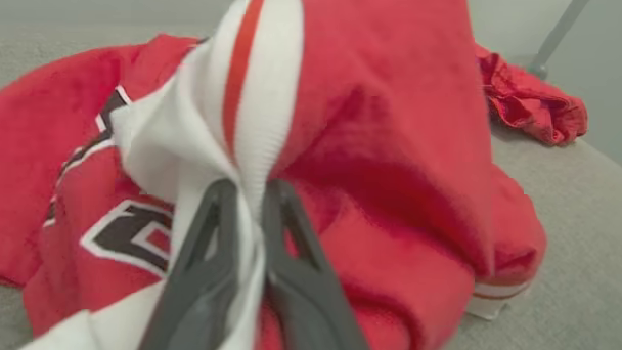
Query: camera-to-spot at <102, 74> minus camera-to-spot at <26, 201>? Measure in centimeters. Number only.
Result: 4.4
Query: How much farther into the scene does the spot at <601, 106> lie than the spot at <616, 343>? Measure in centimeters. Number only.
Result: 62.5
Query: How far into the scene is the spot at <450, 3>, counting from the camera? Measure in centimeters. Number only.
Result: 12.9
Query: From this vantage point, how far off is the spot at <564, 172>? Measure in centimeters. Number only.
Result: 45.1
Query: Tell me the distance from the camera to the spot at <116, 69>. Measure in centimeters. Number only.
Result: 22.1
